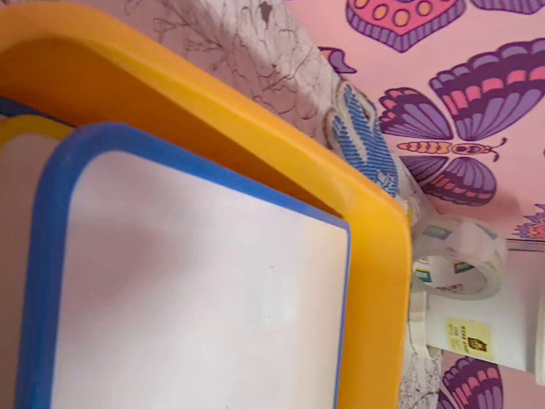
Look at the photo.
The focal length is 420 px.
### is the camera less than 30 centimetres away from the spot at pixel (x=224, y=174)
Yes.

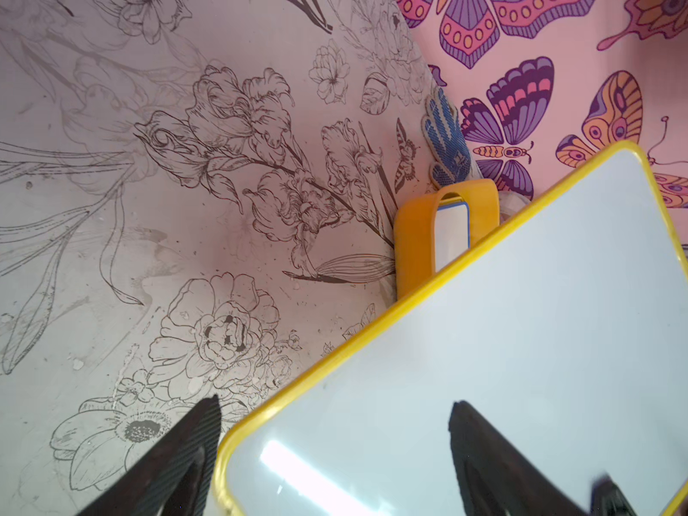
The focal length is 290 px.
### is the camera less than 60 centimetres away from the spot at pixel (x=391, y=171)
Yes.

